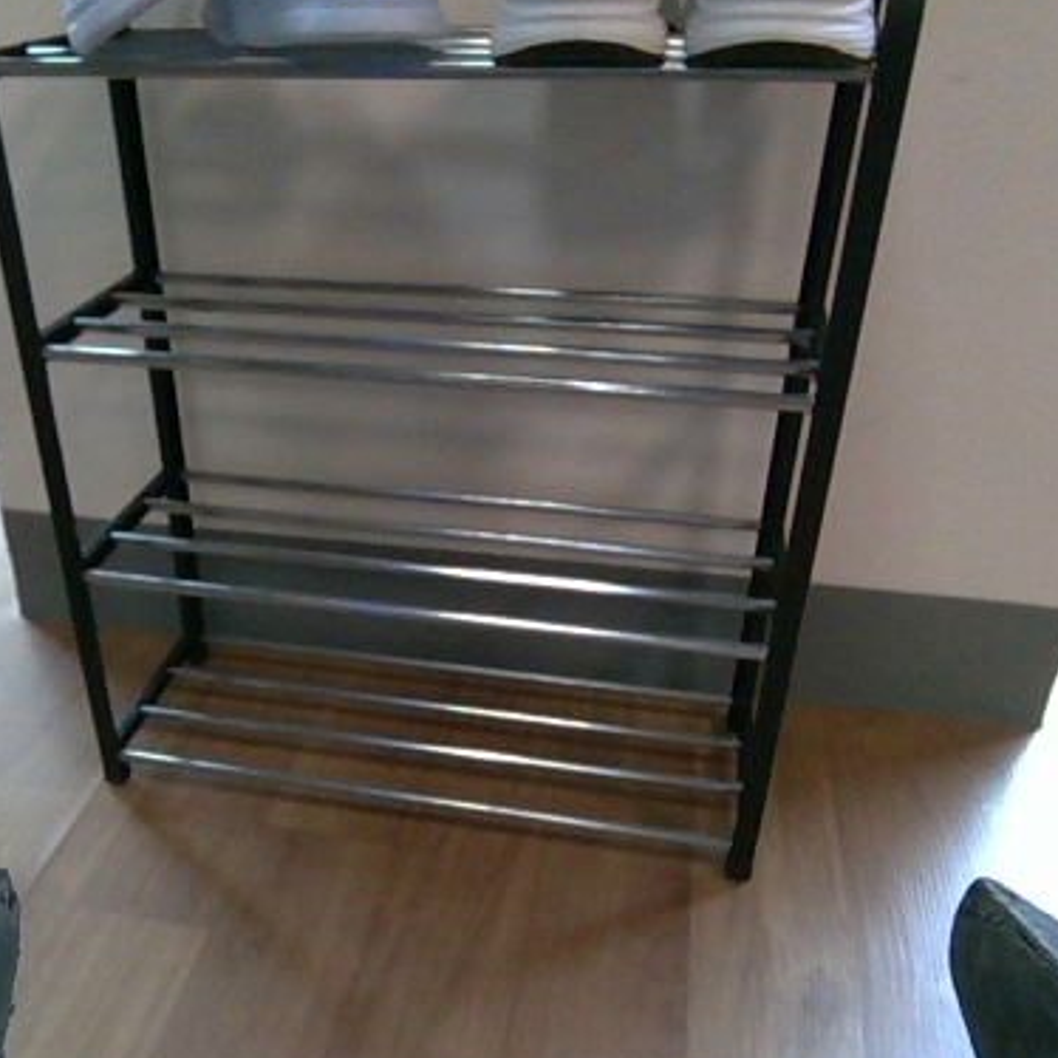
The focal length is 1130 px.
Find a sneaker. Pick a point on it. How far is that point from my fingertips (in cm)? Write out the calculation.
Where the fingertips would meet: at (482, 908), depth: about 10.0 cm
Sneaker: at (818, 21), depth: about 52.9 cm
Ahead = object depth - fingertip depth = 52.9 - 10.0 = 42.9 cm
Right of the fingertips: about 19.3 cm
Down from the fingertips: about -32.3 cm
Distance = sqrt(ahead^2 + right^2 + down^2) = sqrt(42.9^2 + 19.3^2 + (-32.3)^2) = 57.1 cm
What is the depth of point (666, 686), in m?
1.010
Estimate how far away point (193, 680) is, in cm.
106.9
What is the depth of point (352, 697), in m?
1.001
